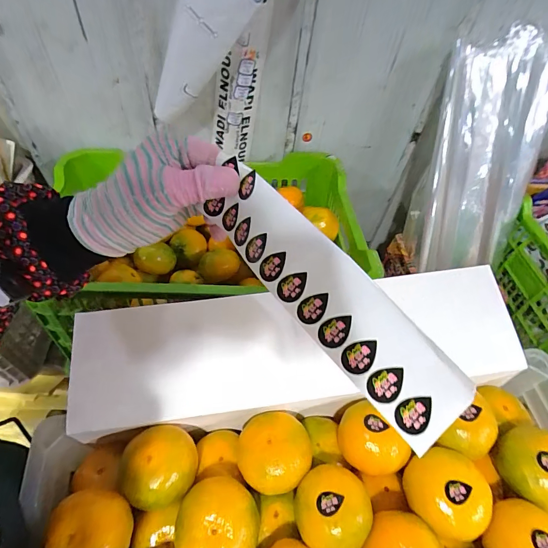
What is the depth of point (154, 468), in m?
0.30
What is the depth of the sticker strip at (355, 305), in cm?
22.6
